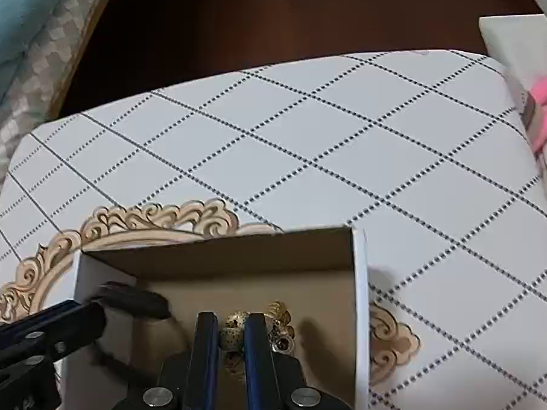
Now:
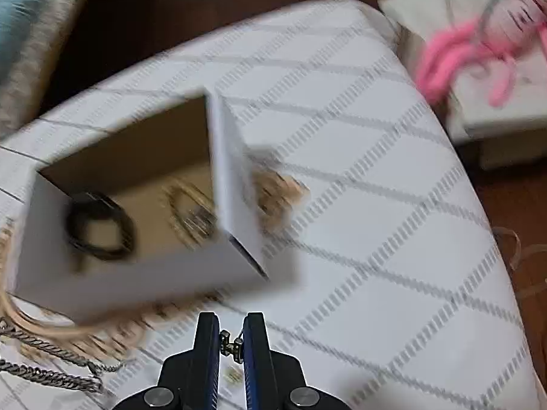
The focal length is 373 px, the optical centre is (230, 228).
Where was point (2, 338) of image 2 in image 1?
hidden
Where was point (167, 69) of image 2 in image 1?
[258, 94]
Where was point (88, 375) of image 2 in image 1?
out of view
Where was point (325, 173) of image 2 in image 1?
[444, 328]
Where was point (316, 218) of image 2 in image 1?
[422, 378]
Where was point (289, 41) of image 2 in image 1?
[422, 107]
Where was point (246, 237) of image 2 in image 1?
out of view
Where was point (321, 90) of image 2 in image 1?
[457, 202]
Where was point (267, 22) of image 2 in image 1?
[394, 62]
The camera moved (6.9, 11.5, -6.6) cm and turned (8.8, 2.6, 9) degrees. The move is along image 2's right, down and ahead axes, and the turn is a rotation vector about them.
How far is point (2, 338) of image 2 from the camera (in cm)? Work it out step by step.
Same point in image 1: hidden, so can't triangulate
Estimated depth: about 32.1 cm
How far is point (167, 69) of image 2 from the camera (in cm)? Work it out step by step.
Same point in image 1: (258, 94)
Lens distortion: too large to triangulate
Estimated depth: about 40.5 cm
